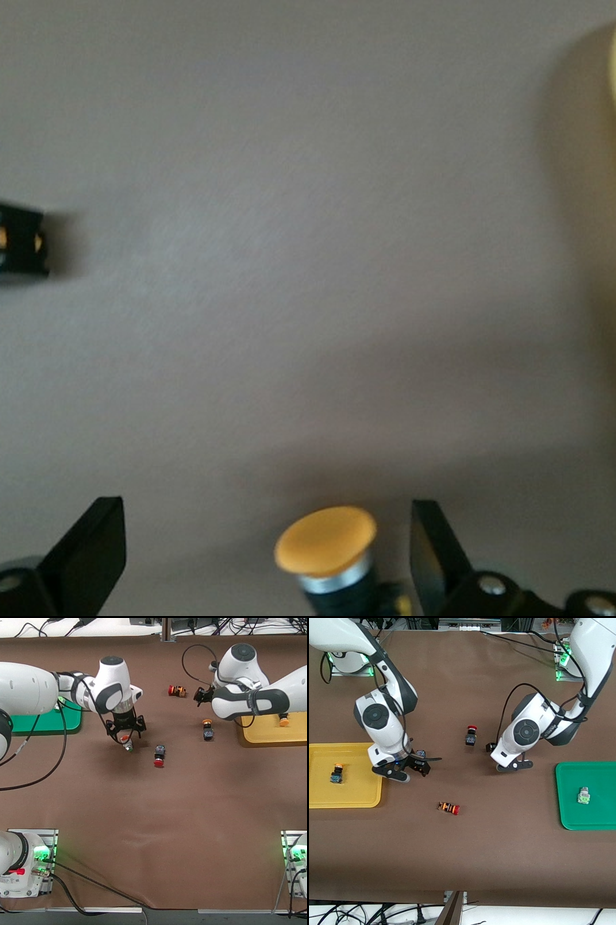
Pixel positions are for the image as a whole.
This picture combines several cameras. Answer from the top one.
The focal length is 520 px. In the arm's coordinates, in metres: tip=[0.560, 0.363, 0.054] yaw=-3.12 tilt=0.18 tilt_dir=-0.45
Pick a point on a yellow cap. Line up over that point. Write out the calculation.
Yellow cap: pixel (327, 541)
Going straight down, the gripper lands at: (302, 463)
Offset right in the picture ≈ 0.013 m
Offset up in the picture ≈ -0.023 m
Picture right, in the arm's axes = (cos(yaw), sin(yaw)) = (cos(-3.12), sin(-3.12)) = (-1.000, -0.022)
Picture up, in the arm's axes = (-sin(yaw), cos(yaw)) = (0.022, -1.000)
Move = offset right · picture right + offset up · picture up = 0.013 · (-1.000, -0.022) + (-0.023) · (0.022, -1.000) = (-0.014, 0.023) m
New position = tip + move = (0.560, 0.363) + (-0.014, 0.023) = (0.546, 0.386) m
Distance to move = √((-0.014)² + 0.023²) = 0.027 m
Lined up before moving (within 0.02 m)? 0.027 ≥ 0.02, so no
